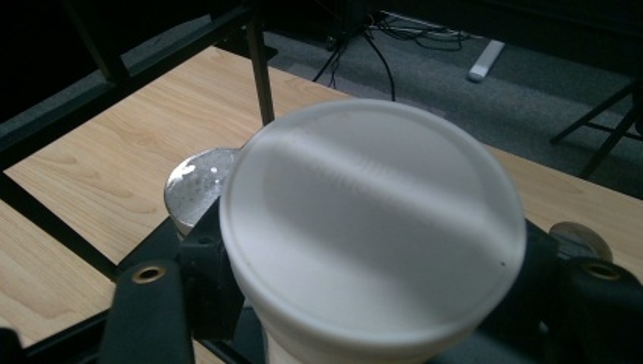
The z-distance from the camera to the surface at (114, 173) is 30.8cm.
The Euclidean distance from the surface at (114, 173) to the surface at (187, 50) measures 17.9cm.
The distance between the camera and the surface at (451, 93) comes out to 151.1cm.
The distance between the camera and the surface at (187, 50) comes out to 19.0cm.
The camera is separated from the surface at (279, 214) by 6.6cm.
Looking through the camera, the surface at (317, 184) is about 7.1cm away.
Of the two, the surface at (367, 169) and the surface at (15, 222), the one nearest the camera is the surface at (367, 169).
